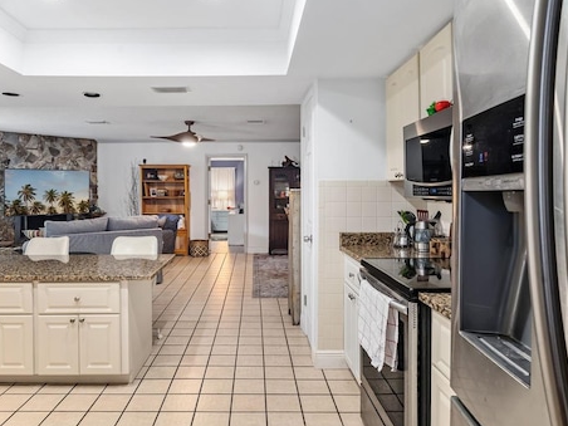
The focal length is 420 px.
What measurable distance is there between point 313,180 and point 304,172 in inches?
20.8

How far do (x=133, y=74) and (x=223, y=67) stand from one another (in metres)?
0.68

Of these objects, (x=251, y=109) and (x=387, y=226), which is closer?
(x=387, y=226)

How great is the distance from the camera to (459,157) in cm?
96

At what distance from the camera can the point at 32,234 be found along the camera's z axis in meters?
6.96

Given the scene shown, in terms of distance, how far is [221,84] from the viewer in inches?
136

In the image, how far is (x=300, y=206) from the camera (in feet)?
13.5

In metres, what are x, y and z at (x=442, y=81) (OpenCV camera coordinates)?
(0.83, -0.70, 2.33)

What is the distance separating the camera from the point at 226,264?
787 cm

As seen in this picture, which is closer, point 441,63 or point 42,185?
point 441,63

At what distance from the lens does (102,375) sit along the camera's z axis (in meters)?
2.66

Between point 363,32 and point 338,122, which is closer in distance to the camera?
point 363,32

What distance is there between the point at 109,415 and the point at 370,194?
7.68ft

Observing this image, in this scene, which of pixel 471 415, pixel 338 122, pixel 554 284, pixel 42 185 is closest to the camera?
pixel 554 284

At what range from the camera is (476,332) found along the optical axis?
0.93 metres

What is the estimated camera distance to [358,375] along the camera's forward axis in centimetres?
271

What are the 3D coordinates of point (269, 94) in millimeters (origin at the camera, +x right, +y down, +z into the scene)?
(-139, -1068, 3854)

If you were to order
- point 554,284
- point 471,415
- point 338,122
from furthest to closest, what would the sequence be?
1. point 338,122
2. point 471,415
3. point 554,284

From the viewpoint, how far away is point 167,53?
3129mm

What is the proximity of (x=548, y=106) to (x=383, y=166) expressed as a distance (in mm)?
2829

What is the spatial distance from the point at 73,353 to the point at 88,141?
7.39 m

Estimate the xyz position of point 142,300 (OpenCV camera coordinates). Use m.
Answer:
(-1.05, 0.65, 3.04)

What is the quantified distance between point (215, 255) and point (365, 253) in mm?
6456
